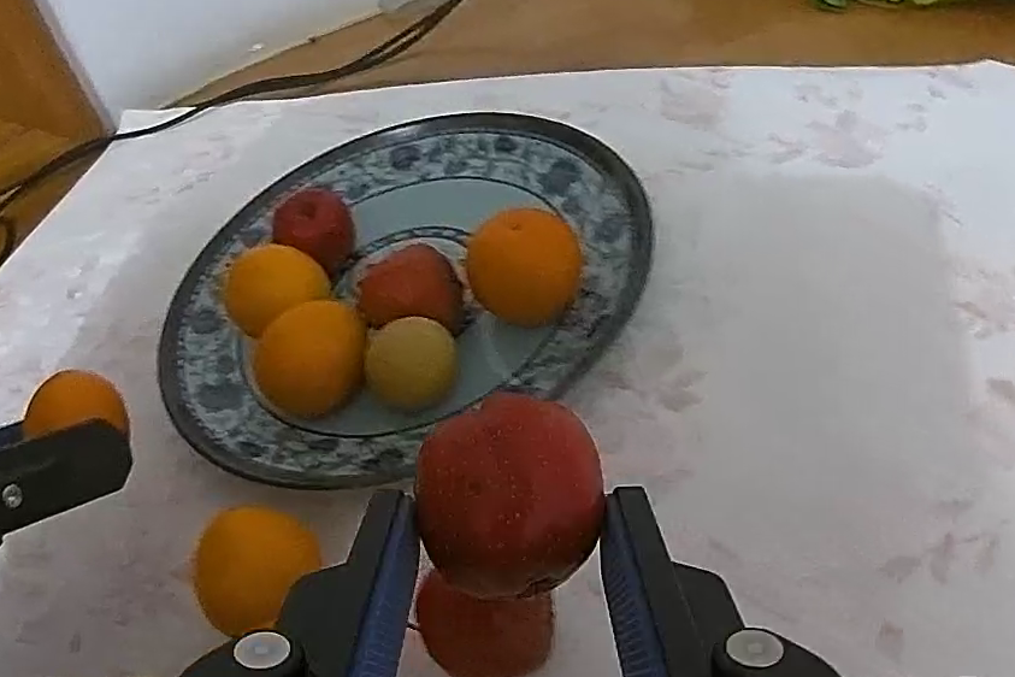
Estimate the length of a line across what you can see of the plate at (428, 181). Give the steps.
Physical span ≈ 17.3 cm
Edge pixels: (173, 419), (631, 171)
Apparent span = √((631 - 173)² + (419 - 171)²) = 521 px
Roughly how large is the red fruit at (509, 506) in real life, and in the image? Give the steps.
Physical span ≈ 3.3 cm
Edge pixels: (509, 394), (509, 596)
Apparent span = 596 - 394 = 202 px
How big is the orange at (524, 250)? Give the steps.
Physical span ≈ 3.4 cm
Edge pixels: (524, 209), (524, 325)
Apparent span = 325 - 209 = 116 px
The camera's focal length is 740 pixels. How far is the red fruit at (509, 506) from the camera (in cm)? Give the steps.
Distance from the camera = focal length × physical span / apparent span = 740 × 3.3 / 202 = 12.1 cm
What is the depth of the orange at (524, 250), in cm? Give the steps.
Distance from the camera = focal length × physical span / apparent span = 740 × 3.4 / 116 = 21.7 cm
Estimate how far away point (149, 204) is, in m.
0.36
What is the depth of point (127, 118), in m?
0.46
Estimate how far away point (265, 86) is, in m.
0.44
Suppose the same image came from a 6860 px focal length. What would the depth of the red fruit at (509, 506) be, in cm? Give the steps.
Distance from the camera = focal length × physical span / apparent span = 6860 × 3.3 / 202 = 112.1 cm
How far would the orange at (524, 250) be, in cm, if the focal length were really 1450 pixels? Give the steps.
Distance from the camera = focal length × physical span / apparent span = 1450 × 3.4 / 116 = 42.5 cm
